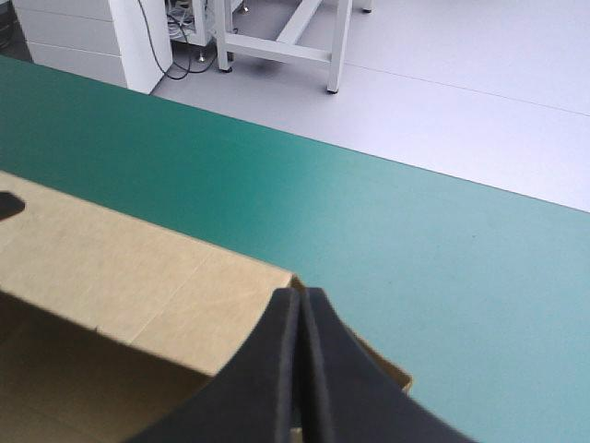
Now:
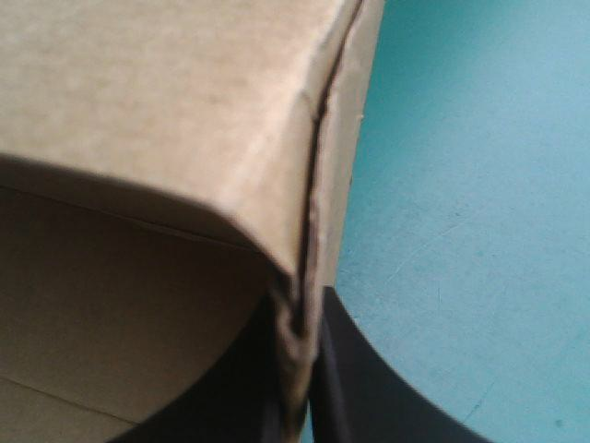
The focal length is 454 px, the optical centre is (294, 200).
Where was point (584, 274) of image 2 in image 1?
[377, 343]
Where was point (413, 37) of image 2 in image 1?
[268, 214]
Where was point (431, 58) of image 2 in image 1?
[281, 227]
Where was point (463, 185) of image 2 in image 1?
hidden
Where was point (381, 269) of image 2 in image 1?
hidden
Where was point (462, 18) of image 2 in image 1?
[295, 196]
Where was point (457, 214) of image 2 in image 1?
hidden
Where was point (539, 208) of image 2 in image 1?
[351, 310]
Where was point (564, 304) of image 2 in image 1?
hidden
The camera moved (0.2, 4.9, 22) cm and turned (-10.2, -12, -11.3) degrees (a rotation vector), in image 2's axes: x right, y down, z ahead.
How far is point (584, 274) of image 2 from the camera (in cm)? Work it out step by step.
In image 1: (377, 343)
Lens distortion: small
With the camera's turn undone = (377, 343) rotated by (10.2, 12, 11.3) degrees = (451, 286)
Shift in x = 451 − 584 = -133 px
Pixels from centre = 451 − 294 = 157 px
Depth = (focal length × move right − pixels from centre × move ahead) ÷ shift = (454 × 0.2 − 157 × 22) ÷ (-133) = (90.8 − 3454) ÷ (-133) = -3363.2 ÷ (-133) = 25.3 cm
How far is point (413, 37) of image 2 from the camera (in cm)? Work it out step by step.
In image 1: (268, 214)
Lens distortion: small
With the camera's turn undone = (268, 214) rotated by (10.2, 12, 11.3) degrees = (369, 137)
Shift in y = 137 − 37 = 100 px
Pixels from centre = 137 − 200 = -63 px
Depth = (focal length × move down − pixels from centre × move ahead) ÷ shift = (454 × 4.9 − (-63) × 22) ÷ 100 = (2224.6 − (-1386)) ÷ 100 = 3610.6 ÷ 100 = 36.1 cm
